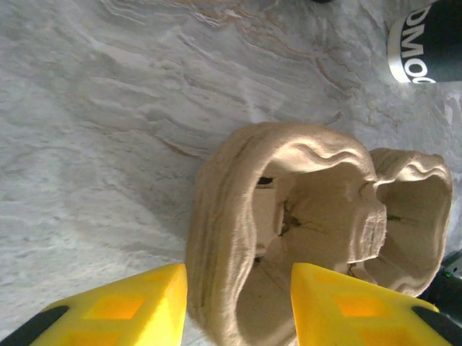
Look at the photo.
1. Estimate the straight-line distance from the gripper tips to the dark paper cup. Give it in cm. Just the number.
25.6
